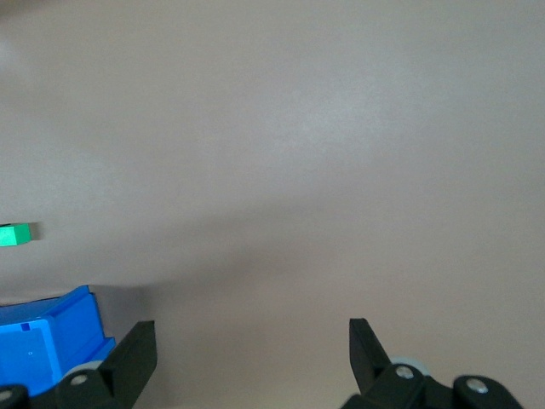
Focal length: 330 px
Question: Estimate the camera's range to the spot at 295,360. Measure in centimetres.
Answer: 65.3 centimetres

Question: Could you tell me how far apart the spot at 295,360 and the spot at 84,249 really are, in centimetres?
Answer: 46.6 centimetres

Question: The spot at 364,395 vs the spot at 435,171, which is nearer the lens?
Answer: The spot at 364,395

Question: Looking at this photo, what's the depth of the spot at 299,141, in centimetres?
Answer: 58.9 centimetres

